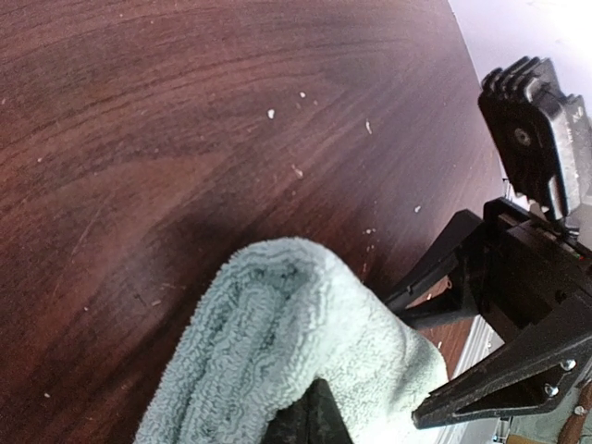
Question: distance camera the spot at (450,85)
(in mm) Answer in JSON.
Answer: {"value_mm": 280}

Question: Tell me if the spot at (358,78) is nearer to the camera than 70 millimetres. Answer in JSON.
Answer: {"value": false}

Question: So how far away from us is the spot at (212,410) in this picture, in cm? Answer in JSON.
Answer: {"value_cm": 7.0}

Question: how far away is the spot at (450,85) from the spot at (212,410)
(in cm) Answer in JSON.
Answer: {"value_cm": 34.1}

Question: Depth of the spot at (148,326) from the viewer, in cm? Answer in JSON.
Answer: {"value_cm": 7.8}

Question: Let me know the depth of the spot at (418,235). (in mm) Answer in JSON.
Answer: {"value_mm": 196}

